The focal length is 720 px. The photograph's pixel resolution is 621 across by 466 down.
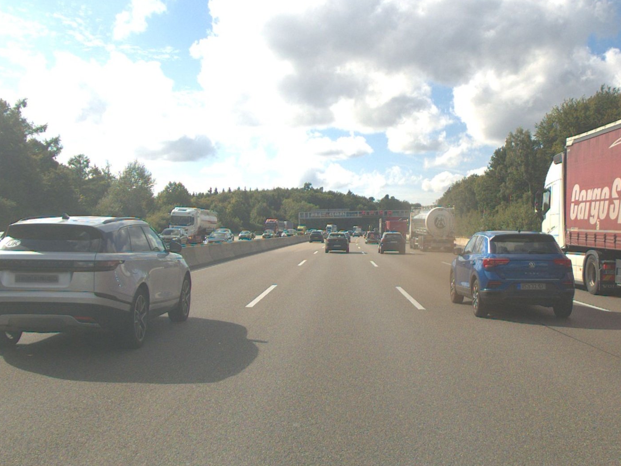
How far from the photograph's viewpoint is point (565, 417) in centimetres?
595

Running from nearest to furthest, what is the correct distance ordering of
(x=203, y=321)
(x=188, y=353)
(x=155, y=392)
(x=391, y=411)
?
(x=391, y=411) → (x=155, y=392) → (x=188, y=353) → (x=203, y=321)

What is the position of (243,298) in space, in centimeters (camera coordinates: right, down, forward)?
(-153, 143, 1669)

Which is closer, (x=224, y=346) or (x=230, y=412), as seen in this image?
(x=230, y=412)

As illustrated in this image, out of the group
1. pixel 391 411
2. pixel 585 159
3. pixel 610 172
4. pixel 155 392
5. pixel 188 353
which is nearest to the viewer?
pixel 391 411

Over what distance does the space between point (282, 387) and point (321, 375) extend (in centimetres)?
78

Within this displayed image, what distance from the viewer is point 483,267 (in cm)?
1289

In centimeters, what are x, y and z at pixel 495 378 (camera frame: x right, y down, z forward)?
(197, 147, 757)

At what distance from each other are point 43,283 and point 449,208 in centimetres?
5073

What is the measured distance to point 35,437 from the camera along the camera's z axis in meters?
5.59

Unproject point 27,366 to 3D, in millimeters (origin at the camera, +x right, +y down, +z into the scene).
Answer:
(-3178, 1427, 8332)

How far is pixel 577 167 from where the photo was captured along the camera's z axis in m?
20.0

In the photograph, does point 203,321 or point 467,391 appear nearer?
point 467,391

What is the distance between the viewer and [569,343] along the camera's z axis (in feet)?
32.3

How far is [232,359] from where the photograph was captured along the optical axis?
8732 millimetres

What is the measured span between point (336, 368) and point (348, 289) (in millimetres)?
11202

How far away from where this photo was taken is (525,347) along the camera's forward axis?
9.61 m

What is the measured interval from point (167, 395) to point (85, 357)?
1.24 m

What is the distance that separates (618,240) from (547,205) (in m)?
5.38

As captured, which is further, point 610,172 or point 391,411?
point 610,172

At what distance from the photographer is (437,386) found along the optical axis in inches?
281

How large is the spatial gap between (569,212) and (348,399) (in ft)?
50.2

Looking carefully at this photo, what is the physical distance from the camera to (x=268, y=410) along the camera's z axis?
6251mm
